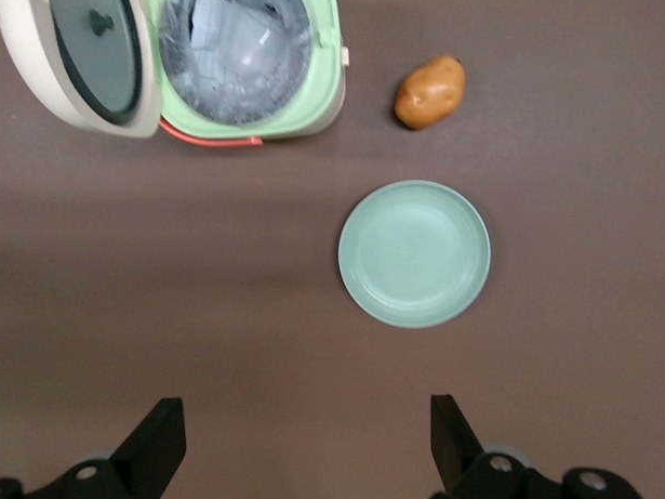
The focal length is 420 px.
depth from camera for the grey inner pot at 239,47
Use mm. Its depth is about 360 mm.
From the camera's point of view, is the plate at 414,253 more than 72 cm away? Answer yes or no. No
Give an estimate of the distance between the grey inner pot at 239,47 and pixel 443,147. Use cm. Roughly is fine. roughly 29 cm
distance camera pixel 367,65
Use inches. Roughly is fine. About 21 in.
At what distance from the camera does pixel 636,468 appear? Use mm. Around 606 mm.
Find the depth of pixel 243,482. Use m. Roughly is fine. 0.68 m or so.
